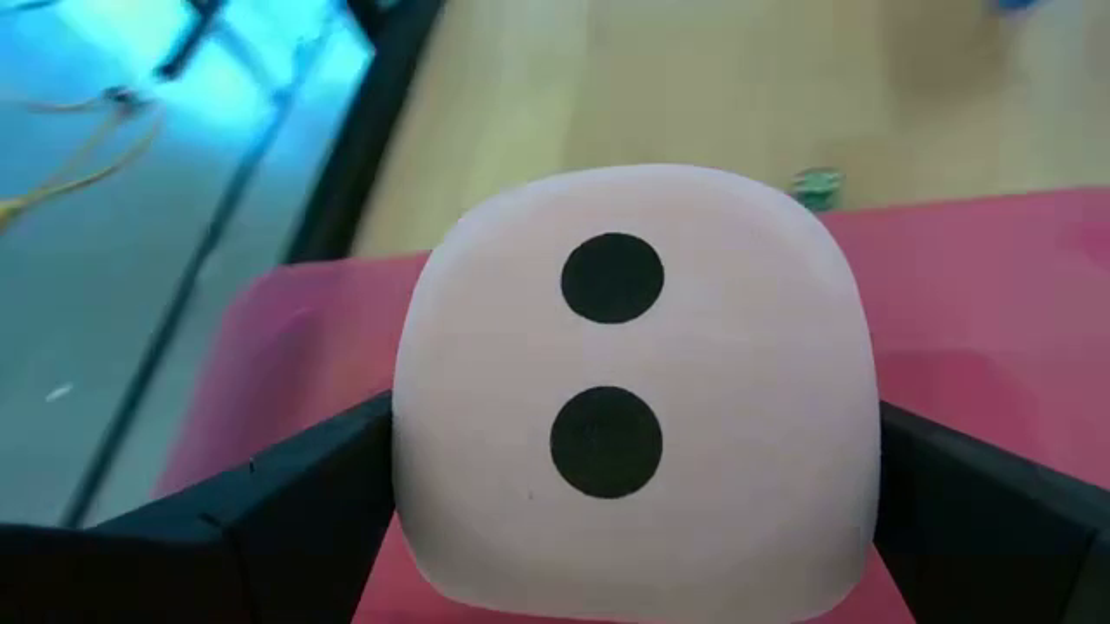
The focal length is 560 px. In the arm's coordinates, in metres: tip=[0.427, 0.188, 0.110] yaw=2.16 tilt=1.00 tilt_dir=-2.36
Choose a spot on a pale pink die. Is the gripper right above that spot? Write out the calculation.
Pale pink die: pixel (633, 390)
Spot straight below the gripper: (611, 415)
Error right in the image ≈ 0.006 m
Error up in the image ≈ -0.002 m
Image right, in the arm's axes = (cos(yaw), sin(yaw)) = (cos(2.16), sin(2.16)) = (-0.556, 0.831)
Image up, in the arm's axes = (-sin(yaw), cos(yaw)) = (-0.831, -0.556)
Move = error right × image right + error up × image up = 0.006 × (-0.556, 0.831) + (-0.002) × (-0.831, -0.556) = (-0.002, 0.006) m
Goal = tip + move = (0.427, 0.188) + (-0.002, 0.006) = (0.425, 0.194) m
Length of the move = √((-0.002)² + 0.006²) = 0.006 m
Lined up (within 0.02 m)? 0.006 < 0.02, so yes
